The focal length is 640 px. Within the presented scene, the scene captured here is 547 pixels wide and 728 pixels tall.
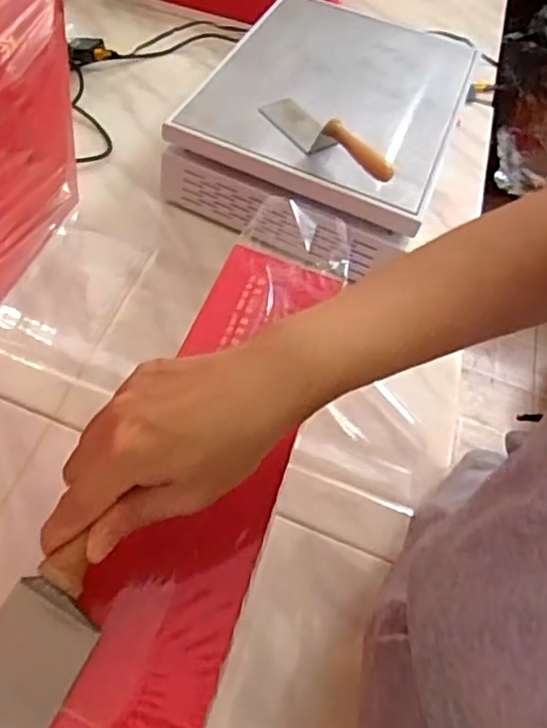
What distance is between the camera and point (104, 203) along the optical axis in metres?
0.798

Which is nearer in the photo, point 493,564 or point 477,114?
point 493,564

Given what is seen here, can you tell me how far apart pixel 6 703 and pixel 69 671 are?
2.9cm

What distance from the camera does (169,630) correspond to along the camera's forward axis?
0.357m

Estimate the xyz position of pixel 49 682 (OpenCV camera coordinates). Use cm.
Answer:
(-10.7, 14.3, 33.3)

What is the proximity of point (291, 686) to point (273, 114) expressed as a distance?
570 millimetres

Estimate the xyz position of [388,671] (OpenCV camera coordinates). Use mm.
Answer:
(67, 181, 461)

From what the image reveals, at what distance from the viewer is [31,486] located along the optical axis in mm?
618

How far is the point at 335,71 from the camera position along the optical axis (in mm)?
814

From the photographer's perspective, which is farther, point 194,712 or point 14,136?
point 14,136

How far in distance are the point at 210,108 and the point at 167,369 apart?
0.490 metres

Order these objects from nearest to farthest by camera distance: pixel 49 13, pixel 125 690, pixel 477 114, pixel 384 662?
1. pixel 125 690
2. pixel 384 662
3. pixel 49 13
4. pixel 477 114

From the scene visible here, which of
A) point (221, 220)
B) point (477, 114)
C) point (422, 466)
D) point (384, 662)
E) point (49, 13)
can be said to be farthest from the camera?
point (477, 114)

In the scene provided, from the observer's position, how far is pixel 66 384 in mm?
671

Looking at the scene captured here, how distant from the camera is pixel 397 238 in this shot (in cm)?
72.1

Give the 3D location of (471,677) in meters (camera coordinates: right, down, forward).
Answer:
(0.087, 0.134, 0.341)

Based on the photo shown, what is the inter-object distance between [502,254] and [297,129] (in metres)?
0.446

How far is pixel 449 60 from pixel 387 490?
1.969 feet

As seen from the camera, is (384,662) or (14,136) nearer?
(384,662)

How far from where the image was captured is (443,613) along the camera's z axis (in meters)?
0.372

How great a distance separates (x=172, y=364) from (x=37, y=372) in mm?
382

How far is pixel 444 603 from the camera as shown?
0.374 metres

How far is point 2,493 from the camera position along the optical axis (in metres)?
0.608
